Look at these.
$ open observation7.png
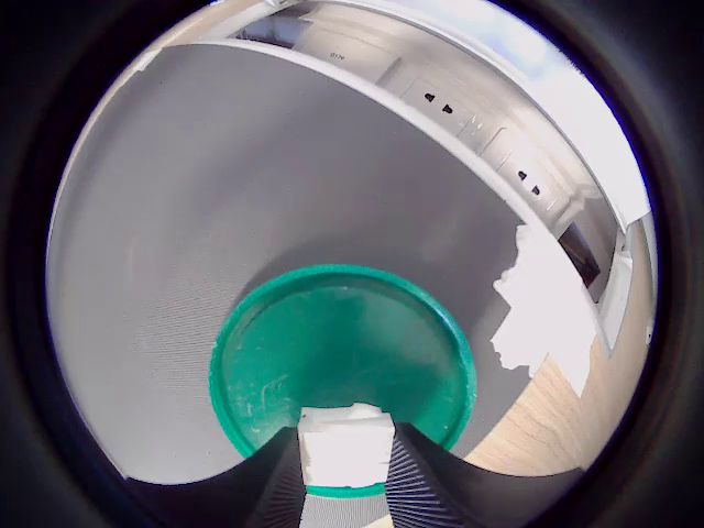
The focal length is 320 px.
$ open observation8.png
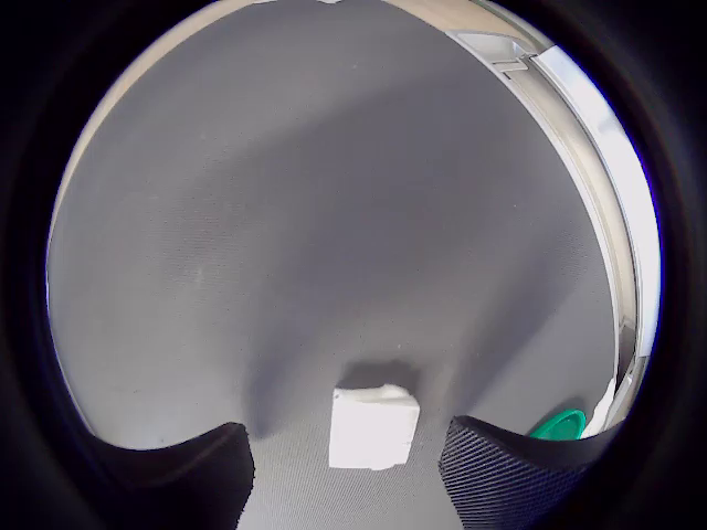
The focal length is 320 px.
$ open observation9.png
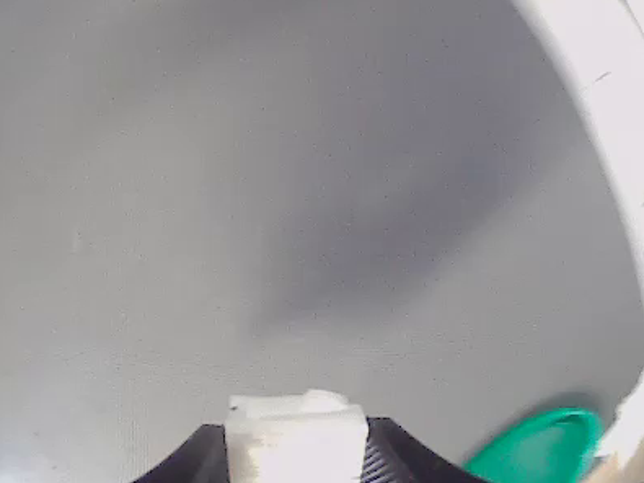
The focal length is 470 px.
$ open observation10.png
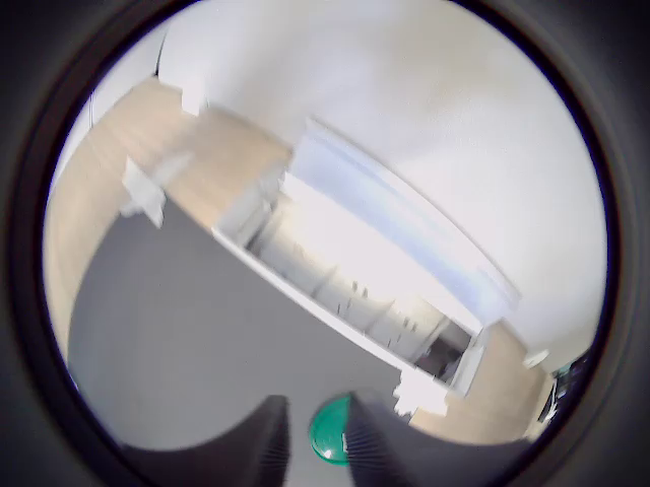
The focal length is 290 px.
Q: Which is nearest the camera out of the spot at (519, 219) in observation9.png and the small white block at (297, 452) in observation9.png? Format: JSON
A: {"result": "small white block at (297, 452) in observation9.png"}
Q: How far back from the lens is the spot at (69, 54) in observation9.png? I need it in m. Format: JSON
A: {"result_m": 0.101}
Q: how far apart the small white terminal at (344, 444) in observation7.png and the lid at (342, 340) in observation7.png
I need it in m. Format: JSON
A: {"result_m": 0.032}
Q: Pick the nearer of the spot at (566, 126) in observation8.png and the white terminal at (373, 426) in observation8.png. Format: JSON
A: {"result": "white terminal at (373, 426) in observation8.png"}
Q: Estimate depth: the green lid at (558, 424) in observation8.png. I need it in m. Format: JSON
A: {"result_m": 0.092}
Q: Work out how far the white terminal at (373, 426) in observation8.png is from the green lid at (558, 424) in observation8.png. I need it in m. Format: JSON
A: {"result_m": 0.101}
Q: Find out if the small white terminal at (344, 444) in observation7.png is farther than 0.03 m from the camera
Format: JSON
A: {"result": true}
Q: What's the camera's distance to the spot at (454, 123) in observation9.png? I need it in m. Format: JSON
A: {"result_m": 0.114}
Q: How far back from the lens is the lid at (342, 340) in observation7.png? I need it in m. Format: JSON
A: {"result_m": 0.088}
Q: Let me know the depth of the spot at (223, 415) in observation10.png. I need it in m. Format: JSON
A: {"result_m": 0.194}
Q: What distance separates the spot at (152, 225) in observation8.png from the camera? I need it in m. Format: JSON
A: {"result_m": 0.082}
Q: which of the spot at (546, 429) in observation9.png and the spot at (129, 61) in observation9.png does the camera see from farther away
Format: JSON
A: {"result": "spot at (546, 429) in observation9.png"}
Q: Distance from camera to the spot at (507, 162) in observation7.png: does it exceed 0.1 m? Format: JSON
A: {"result": true}
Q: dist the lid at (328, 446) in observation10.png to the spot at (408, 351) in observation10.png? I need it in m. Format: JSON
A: {"result_m": 0.212}
